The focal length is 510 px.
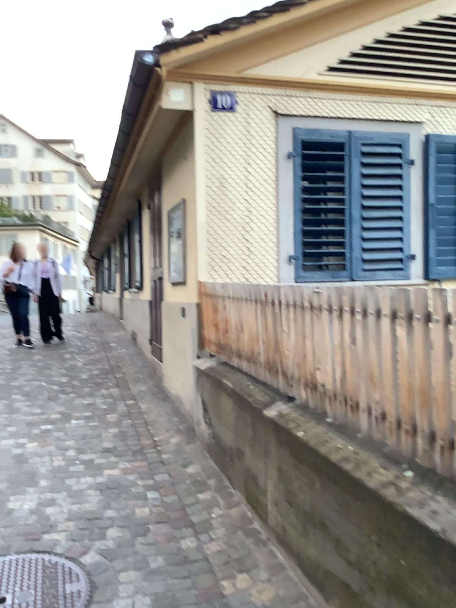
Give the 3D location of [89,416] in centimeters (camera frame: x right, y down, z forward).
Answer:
(-121, 99, 450)

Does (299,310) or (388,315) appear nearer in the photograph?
(388,315)

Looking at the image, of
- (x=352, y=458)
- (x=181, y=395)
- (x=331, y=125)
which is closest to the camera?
(x=352, y=458)

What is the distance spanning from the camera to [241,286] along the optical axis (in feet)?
9.75

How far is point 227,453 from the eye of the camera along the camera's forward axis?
10.5 ft

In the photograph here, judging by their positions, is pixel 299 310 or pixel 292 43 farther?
pixel 292 43

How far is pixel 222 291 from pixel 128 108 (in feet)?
7.22

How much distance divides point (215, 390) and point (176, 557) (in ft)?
3.74

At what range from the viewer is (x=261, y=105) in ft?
13.7

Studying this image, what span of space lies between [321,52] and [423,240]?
1815mm

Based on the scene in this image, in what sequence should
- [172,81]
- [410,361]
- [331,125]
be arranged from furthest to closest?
1. [331,125]
2. [172,81]
3. [410,361]

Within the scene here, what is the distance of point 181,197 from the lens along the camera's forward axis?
4.43 metres

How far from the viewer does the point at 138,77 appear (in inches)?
158

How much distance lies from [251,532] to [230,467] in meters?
0.59

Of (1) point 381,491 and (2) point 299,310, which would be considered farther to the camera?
(2) point 299,310

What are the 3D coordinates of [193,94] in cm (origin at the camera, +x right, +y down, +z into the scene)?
(-27, -167, 404)

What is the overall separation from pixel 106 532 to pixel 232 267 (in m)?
2.18

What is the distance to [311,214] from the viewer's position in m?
4.31

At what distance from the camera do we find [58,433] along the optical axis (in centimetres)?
407

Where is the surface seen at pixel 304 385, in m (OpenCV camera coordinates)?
(0.35, 0.37, 2.32)

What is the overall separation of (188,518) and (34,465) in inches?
50.7

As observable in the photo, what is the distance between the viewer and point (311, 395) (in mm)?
2280

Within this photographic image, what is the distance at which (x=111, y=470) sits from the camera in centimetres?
340
